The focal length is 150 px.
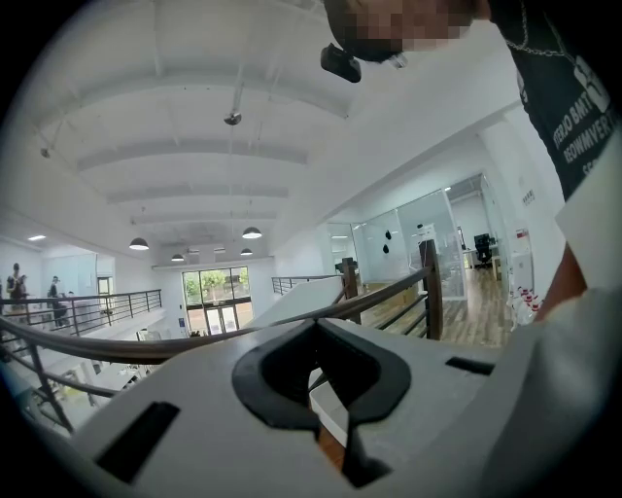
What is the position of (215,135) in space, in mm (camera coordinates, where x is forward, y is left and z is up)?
(2170, 1922, 2204)

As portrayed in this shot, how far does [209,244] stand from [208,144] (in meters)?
4.681

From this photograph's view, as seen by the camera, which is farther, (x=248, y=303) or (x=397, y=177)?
(x=248, y=303)

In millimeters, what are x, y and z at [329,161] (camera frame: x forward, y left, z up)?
(2648, -345, 1677)

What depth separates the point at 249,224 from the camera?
19.687ft

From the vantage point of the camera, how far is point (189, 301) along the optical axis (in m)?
5.833

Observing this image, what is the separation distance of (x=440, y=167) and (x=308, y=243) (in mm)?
3540

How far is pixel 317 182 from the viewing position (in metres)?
3.099

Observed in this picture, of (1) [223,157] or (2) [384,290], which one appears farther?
(1) [223,157]

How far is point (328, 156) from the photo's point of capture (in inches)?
105.34

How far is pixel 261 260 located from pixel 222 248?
2.029m

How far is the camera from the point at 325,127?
2.524 m

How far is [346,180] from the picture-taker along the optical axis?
232.4 cm

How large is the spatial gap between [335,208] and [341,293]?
5.088 feet

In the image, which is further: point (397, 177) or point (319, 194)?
point (319, 194)

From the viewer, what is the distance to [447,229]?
252.3 cm

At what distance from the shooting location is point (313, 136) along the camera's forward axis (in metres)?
2.741

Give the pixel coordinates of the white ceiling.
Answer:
(194, 126)
